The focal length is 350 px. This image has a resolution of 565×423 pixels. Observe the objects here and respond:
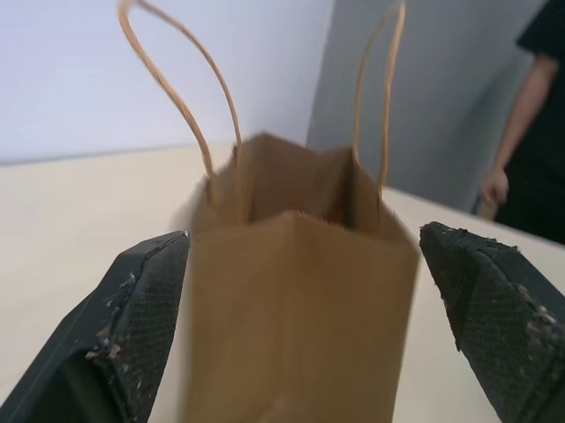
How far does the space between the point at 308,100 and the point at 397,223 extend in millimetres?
868

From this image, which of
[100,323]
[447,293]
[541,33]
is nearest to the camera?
[100,323]

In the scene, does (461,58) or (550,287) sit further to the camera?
(461,58)

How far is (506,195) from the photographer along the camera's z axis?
3.071ft

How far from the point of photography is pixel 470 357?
7.9 cm

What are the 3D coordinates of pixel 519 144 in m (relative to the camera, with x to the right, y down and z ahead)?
(0.616, -0.184, 0.897)

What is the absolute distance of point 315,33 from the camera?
88.0cm

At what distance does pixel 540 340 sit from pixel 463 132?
98.3 cm

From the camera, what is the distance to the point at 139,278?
6.7cm

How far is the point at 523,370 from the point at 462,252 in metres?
0.027

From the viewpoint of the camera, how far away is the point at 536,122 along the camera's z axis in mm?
870

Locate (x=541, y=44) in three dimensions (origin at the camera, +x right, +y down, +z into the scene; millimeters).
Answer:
(629, -417, 836)

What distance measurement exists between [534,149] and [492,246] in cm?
100.5

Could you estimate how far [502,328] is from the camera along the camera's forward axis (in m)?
0.067

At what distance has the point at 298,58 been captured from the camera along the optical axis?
876 millimetres

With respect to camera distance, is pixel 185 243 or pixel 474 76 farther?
pixel 474 76

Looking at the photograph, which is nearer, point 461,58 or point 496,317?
point 496,317

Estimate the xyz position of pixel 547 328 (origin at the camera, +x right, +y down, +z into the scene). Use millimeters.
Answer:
(45, 19, 58)

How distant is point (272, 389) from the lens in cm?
16.7

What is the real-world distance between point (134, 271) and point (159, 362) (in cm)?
2.3

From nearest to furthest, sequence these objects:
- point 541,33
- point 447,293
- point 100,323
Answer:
point 100,323 < point 447,293 < point 541,33

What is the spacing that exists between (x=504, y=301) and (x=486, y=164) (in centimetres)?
100.4

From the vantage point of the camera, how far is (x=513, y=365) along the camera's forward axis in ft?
0.214
